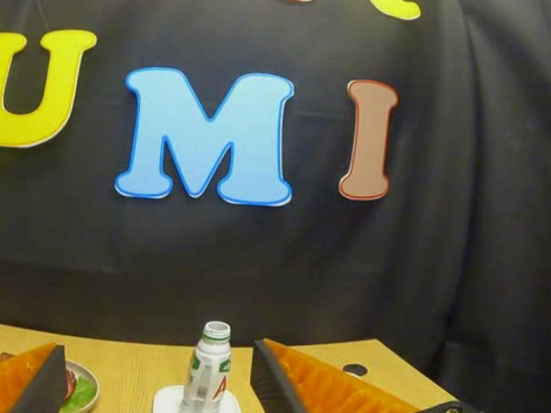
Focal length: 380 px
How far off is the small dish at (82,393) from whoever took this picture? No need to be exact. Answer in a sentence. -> It's about 445 millimetres away.
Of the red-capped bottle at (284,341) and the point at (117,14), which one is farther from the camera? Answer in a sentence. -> I can't tell, because I don't see any red-capped bottle.
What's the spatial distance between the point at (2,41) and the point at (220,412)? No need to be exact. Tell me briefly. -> Straight line: 919 millimetres.
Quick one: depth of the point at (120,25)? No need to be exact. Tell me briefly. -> Looks like 660 millimetres.
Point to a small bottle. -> (208,370)
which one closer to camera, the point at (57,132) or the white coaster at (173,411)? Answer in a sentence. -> That would be the white coaster at (173,411).
